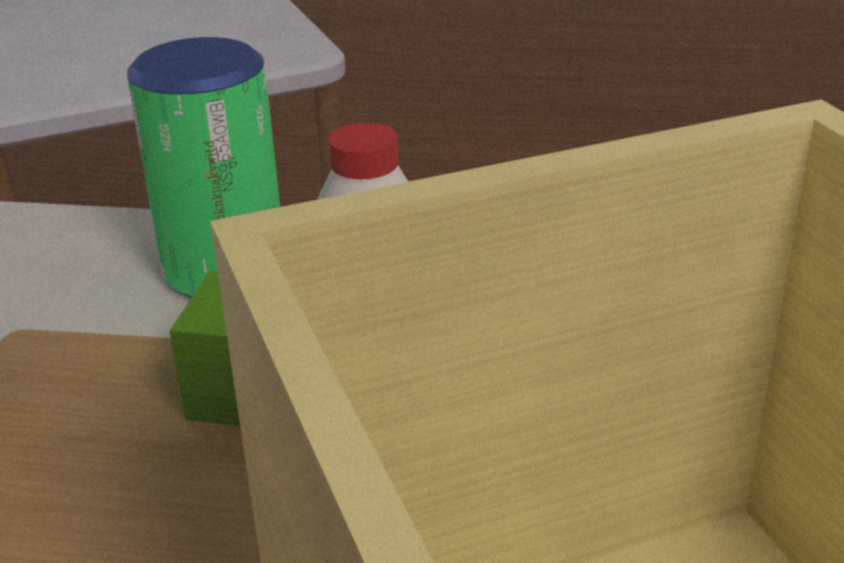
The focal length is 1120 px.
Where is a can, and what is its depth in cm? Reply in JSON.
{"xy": [201, 146], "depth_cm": 53.3}
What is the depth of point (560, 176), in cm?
32.7
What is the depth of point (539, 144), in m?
2.137
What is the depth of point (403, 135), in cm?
218.6
